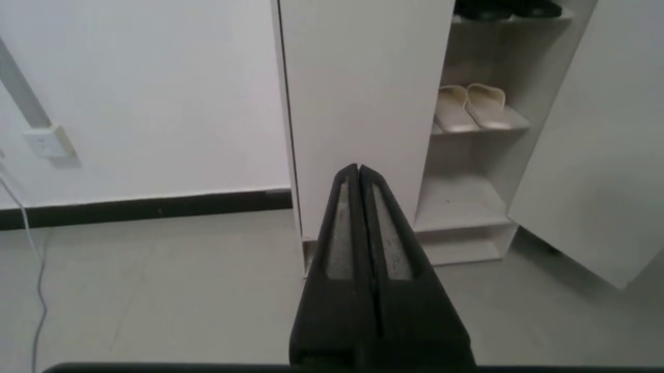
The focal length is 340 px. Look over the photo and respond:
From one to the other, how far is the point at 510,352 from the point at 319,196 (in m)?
0.465

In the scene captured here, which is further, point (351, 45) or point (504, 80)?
point (504, 80)

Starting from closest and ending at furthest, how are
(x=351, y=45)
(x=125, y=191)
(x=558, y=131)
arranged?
(x=351, y=45), (x=558, y=131), (x=125, y=191)

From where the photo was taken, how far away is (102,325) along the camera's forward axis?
683 mm

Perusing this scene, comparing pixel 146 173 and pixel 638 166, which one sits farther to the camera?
pixel 146 173

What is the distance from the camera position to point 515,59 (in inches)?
26.16

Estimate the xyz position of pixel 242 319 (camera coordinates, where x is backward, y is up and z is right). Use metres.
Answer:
(-0.688, -0.260, -0.179)

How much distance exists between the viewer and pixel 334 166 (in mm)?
554

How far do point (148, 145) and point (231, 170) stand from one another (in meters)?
0.190

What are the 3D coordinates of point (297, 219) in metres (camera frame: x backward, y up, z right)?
(-0.613, -0.050, -0.060)

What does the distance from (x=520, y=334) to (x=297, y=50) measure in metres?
0.660

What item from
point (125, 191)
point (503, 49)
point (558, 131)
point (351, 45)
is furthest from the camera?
point (125, 191)

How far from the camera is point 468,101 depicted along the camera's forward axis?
664mm

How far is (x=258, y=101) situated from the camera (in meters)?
0.738

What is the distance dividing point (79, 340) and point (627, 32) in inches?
40.76

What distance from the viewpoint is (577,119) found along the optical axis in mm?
528

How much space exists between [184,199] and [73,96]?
12.39 inches

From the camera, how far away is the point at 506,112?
2.182 ft

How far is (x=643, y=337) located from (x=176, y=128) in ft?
3.421

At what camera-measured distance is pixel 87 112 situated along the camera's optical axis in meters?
0.714

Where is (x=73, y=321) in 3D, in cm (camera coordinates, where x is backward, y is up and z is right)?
(-69.1, -26.7, -52.6)

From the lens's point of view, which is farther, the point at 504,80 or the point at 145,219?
the point at 145,219

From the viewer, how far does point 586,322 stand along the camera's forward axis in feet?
2.227
